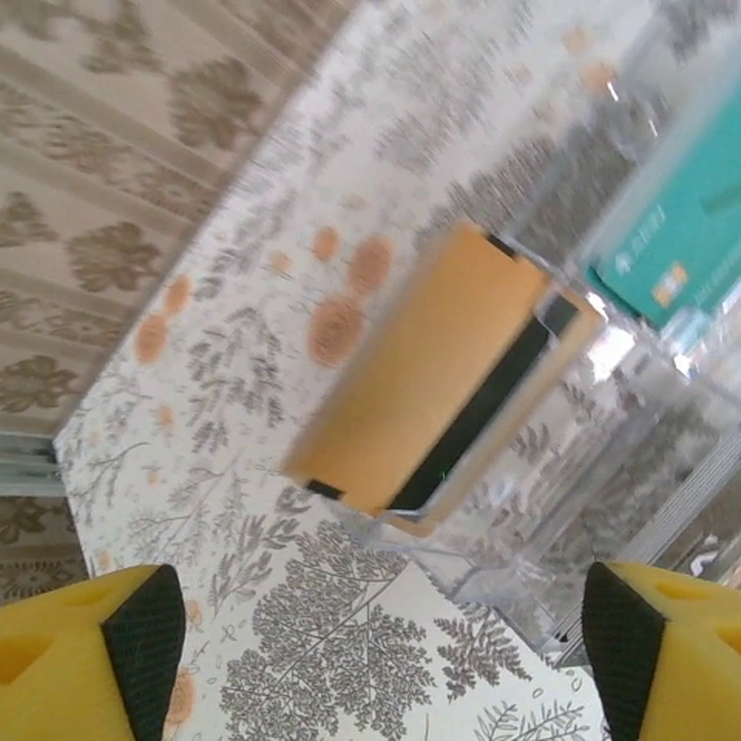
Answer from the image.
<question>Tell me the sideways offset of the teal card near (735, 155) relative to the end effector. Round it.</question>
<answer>Right 9 centimetres.</answer>
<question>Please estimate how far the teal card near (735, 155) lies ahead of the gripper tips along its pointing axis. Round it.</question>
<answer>9 centimetres.</answer>
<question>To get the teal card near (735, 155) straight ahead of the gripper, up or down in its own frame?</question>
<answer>Up.</answer>
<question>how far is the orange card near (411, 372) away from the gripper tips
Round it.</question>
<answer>9 centimetres.</answer>
